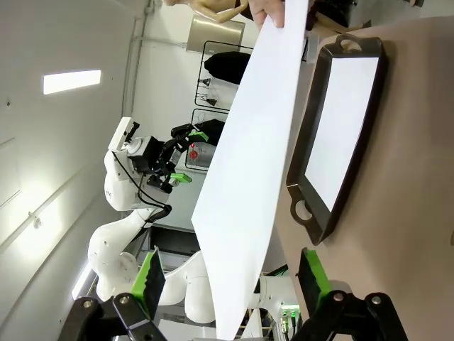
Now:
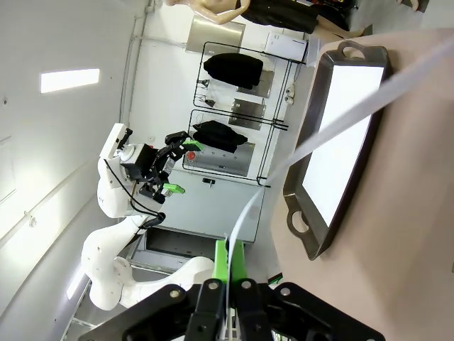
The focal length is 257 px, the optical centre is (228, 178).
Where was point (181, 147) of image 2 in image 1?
[187, 139]
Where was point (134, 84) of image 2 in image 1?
[135, 84]
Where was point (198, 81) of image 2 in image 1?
[200, 80]
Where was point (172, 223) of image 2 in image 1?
[175, 222]
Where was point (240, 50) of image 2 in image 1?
[241, 49]
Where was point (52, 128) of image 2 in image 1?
[55, 130]
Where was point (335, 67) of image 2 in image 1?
[333, 59]
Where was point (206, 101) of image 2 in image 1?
[207, 100]
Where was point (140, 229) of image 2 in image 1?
[146, 222]
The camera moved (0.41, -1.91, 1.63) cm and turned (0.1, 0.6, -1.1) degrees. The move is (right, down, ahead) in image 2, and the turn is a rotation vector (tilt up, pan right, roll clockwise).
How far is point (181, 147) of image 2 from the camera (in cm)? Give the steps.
Match in image 1: (187, 139)
Lens distortion: small
Without the rotation = (187, 139) rotated by (-0.1, -0.6, 1.1) degrees = (185, 139)
Disparity in y = 139 - 147 = -8 px, too small to triangulate
Depth ≈ 52.4 cm
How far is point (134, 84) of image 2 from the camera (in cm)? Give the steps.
Match in image 1: (135, 84)
Lens distortion: too large to triangulate
Depth ≈ 392.0 cm
